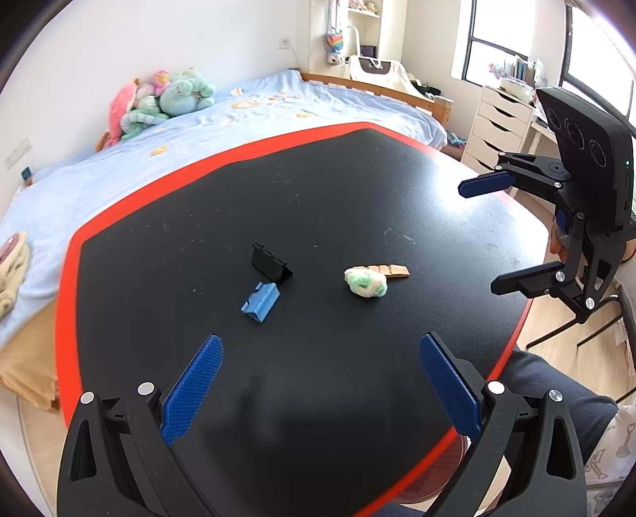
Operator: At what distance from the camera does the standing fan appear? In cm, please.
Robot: Not in the image
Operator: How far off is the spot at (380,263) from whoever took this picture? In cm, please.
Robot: 23.7
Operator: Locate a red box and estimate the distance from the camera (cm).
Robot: No red box in view
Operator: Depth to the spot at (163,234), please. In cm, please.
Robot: 25.7
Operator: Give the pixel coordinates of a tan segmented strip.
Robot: (393,271)
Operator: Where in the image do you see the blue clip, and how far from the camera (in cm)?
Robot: (260,302), 18.9 cm
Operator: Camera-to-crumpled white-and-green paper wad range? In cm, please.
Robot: 20.2
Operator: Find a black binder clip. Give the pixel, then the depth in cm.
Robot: (271,265), 21.2 cm
